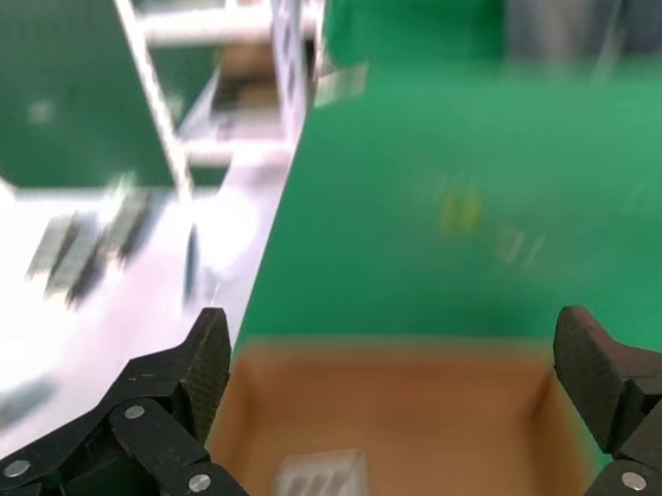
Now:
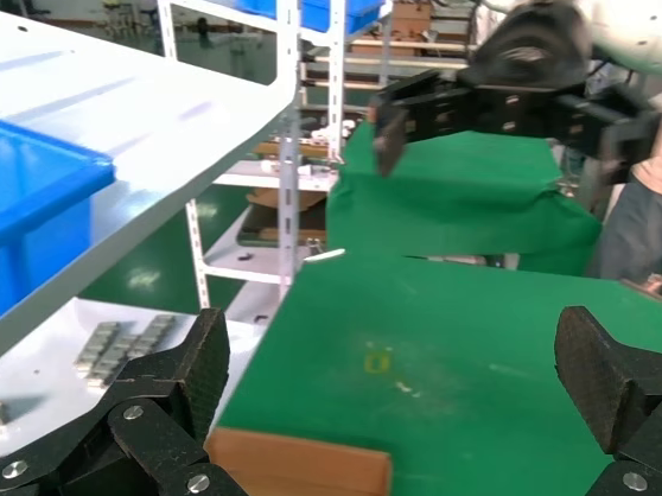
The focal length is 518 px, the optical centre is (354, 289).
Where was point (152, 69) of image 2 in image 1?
out of view
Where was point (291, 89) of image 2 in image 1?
out of view
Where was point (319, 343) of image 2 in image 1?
[365, 194]
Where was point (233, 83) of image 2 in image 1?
out of view
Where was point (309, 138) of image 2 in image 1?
out of view
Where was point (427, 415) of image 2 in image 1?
[554, 277]
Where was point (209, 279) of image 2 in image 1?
[189, 161]
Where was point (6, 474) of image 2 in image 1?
on the gripper
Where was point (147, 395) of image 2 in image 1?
on the gripper
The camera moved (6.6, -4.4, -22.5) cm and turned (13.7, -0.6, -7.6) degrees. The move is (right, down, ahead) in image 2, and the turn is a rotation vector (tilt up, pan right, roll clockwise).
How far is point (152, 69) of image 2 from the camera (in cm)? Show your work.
In image 1: out of view, so can't triangulate
Depth by eye ≈ 68.8 cm
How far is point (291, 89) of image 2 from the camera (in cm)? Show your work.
In image 1: out of view, so can't triangulate
Depth by eye ≈ 68.2 cm
